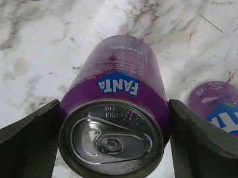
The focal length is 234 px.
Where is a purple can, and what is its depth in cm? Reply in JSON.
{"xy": [113, 103], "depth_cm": 11.1}
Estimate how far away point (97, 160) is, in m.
0.122
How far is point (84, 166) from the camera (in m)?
0.123
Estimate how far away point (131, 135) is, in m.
0.116
